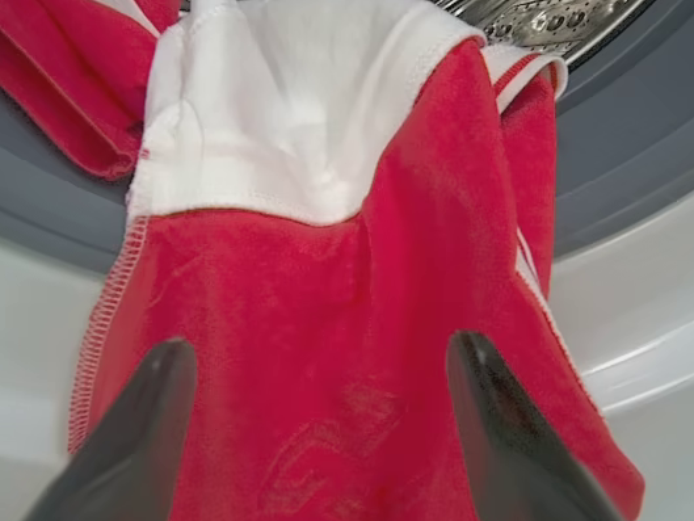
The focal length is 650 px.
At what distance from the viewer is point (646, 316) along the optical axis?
9.41 inches

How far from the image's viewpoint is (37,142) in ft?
0.605

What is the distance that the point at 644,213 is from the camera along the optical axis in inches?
8.19

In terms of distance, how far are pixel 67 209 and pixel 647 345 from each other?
0.206 meters

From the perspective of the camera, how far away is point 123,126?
7.98 inches

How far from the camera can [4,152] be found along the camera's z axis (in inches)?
6.65

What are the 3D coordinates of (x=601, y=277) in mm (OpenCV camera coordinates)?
(89, 6, 226)

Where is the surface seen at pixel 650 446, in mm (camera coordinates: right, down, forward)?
(134, 83, 288)

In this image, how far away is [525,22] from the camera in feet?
1.435

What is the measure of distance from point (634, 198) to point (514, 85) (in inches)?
2.28

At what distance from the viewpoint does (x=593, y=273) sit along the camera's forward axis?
22.5cm

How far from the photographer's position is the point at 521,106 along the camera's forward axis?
0.596 feet

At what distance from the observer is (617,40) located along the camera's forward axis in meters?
0.237

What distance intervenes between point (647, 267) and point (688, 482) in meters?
0.161

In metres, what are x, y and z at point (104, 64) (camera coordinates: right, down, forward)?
(-0.076, -0.061, 0.198)
